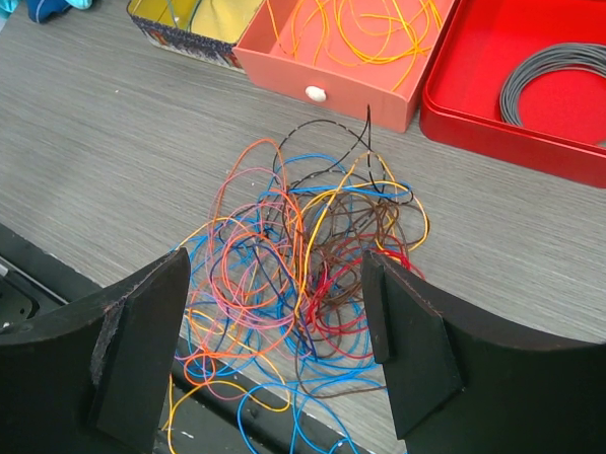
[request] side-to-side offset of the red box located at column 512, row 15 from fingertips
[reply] Right: 23.2 centimetres
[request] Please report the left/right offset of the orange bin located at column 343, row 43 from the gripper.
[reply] Right: 6.9 centimetres
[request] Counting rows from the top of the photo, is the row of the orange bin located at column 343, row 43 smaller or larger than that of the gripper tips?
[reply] Smaller
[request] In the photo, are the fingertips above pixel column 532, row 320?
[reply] Yes
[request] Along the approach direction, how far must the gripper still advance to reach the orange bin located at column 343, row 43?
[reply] 34.9 centimetres
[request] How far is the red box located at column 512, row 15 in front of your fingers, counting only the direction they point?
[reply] 32.8 centimetres
